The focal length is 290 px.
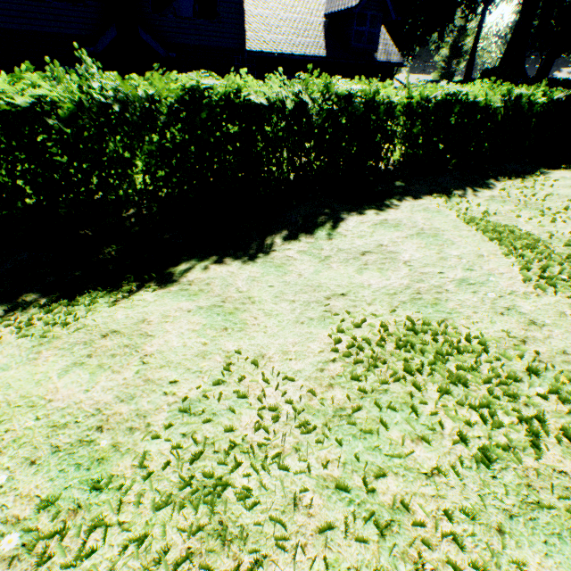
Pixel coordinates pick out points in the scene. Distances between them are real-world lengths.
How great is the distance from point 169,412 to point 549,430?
3.13m

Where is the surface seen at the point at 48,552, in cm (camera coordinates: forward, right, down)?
(177, -147, 166)

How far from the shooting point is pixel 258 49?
1349cm

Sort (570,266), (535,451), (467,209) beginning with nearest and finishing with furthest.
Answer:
(535,451), (570,266), (467,209)

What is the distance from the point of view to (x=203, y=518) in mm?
1886

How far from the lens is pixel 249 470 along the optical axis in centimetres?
213

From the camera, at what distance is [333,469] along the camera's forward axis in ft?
7.11

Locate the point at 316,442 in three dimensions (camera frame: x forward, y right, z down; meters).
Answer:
(2.33, 0.25, 1.28)

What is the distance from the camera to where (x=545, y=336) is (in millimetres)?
3348

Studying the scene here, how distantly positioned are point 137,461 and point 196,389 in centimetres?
72

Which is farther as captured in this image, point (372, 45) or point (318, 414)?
point (372, 45)

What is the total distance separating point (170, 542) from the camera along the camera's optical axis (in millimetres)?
1794

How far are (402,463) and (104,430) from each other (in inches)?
95.6

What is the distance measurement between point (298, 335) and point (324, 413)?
3.36 feet

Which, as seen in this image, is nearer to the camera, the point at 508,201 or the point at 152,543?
the point at 152,543

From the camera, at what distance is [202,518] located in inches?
74.2

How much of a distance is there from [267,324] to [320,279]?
4.34 feet

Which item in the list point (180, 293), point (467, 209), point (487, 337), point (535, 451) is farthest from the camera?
point (467, 209)

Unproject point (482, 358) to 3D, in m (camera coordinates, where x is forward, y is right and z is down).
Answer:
(3.11, 2.14, 0.79)

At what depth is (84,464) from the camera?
7.15 feet

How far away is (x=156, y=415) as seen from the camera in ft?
8.12

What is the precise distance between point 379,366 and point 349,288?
155cm

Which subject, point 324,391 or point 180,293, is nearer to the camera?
point 324,391
